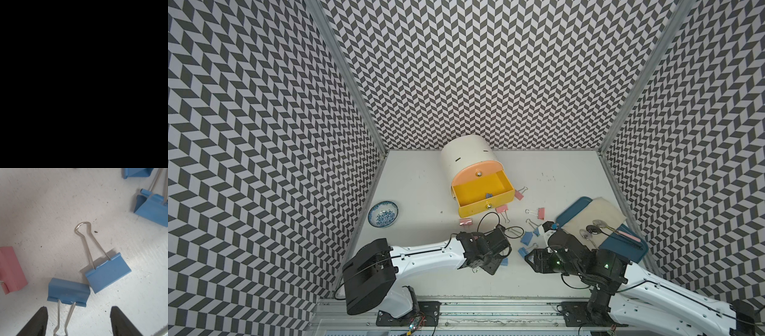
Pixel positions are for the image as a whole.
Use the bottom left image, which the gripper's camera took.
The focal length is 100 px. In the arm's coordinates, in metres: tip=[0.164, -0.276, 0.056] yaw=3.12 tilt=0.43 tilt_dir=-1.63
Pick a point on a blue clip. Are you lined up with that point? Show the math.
Blue clip: pixel (68, 292)
Going straight down, the gripper lands at: (74, 294)
Error right in the image: about -0.006 m
Error up in the image: about 0.003 m
Image right, in the arm's axes = (cos(yaw), sin(yaw)) = (cos(3.12), sin(3.12)) = (-1.000, 0.022)
Image up, in the arm's axes = (-sin(yaw), cos(yaw)) = (-0.022, -1.000)
Move = error right * image right + error up * image up = -0.006 * (-1.000, 0.022) + 0.003 * (-0.022, -1.000) = (0.006, -0.003) m
Goal = tip + move = (0.164, -0.276) + (0.006, -0.003) = (0.170, -0.279) m
Length of the move = sqrt(0.006^2 + (-0.003)^2) = 0.007 m
Lined up (within 0.02 m)? 0.007 < 0.02, so yes
